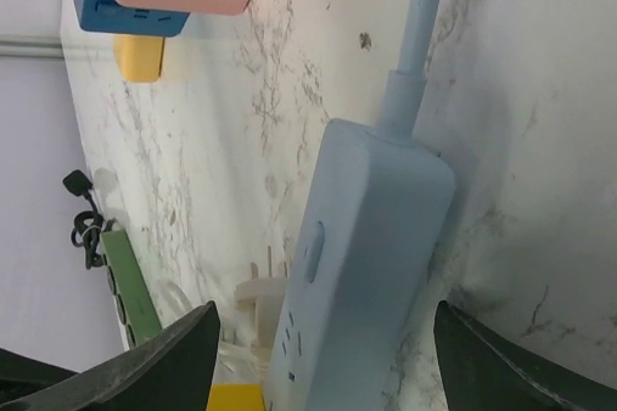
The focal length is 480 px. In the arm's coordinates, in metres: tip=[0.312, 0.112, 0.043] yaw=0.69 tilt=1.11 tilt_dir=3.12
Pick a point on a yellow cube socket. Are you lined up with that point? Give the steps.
Yellow cube socket: at (138, 54)
Going straight down, the gripper lands at: (326, 315)
Error right in the picture ≈ -0.262 m
Error up in the picture ≈ 0.113 m
Picture right, in the arm's axes = (cos(yaw), sin(yaw)) = (cos(0.69), sin(0.69)) = (0.771, 0.637)
Picture up, in the arm's axes = (-sin(yaw), cos(yaw)) = (-0.637, 0.771)
Move = error right × picture right + error up × picture up = -0.262 × (0.771, 0.637) + 0.113 × (-0.637, 0.771) = (-0.274, -0.080) m
Target = tip + move = (0.312, 0.112) + (-0.274, -0.080) = (0.038, 0.032) m
Distance to move = √((-0.274)² + (-0.080)²) = 0.285 m
Lined up (within 0.02 m)? 0.285 ≥ 0.02, so no
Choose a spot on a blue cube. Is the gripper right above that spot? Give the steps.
Blue cube: at (100, 16)
Going straight down, the gripper lands at: (326, 315)
Error right in the picture ≈ -0.204 m
Error up in the picture ≈ 0.123 m
Picture right, in the arm's axes = (cos(yaw), sin(yaw)) = (cos(0.69), sin(0.69)) = (0.771, 0.637)
Picture up, in the arm's axes = (-sin(yaw), cos(yaw)) = (-0.637, 0.771)
Move = error right × picture right + error up × picture up = -0.204 × (0.771, 0.637) + 0.123 × (-0.637, 0.771) = (-0.236, -0.035) m
Target = tip + move = (0.312, 0.112) + (-0.236, -0.035) = (0.076, 0.077) m
Distance to move = √((-0.236)² + (-0.035)²) = 0.239 m
Lined up (within 0.02 m)? 0.239 ≥ 0.02, so no
